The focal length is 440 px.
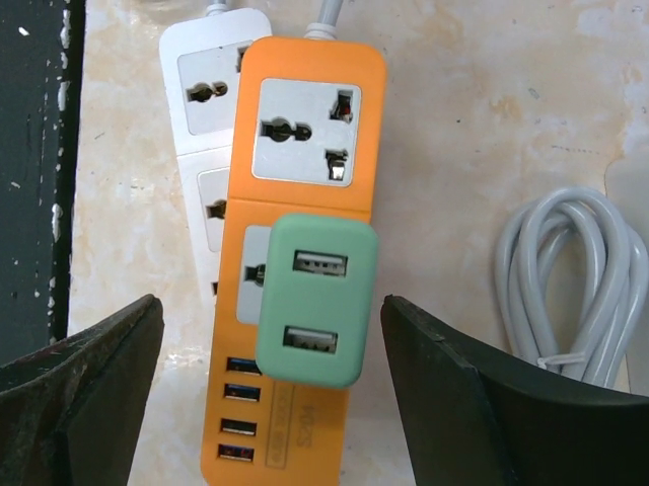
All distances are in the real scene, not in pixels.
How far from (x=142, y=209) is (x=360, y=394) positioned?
0.14 m

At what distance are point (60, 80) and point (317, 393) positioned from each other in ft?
0.64

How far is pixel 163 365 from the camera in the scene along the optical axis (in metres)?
0.21

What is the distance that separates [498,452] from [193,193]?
145mm

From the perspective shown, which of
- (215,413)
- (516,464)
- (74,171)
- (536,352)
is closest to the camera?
(516,464)

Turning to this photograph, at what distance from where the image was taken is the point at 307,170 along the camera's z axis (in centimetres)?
14.5

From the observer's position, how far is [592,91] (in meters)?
0.21

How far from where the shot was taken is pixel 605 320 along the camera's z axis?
177 mm

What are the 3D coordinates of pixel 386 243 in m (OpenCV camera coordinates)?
(0.029, 0.000, 0.211)

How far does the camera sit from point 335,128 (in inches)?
5.71

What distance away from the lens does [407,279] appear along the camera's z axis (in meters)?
0.21

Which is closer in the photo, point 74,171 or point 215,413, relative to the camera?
point 215,413

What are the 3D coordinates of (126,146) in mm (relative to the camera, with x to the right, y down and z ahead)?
(-99, -48, 210)

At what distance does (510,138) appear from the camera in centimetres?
21.2

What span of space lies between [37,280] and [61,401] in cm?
16.1

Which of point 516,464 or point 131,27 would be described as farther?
point 131,27

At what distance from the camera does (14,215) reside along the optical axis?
0.21 m

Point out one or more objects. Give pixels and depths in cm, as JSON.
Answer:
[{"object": "mint-green USB plug", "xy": [315, 300], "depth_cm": 10.1}, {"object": "orange power strip", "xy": [302, 152], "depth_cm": 14.5}]
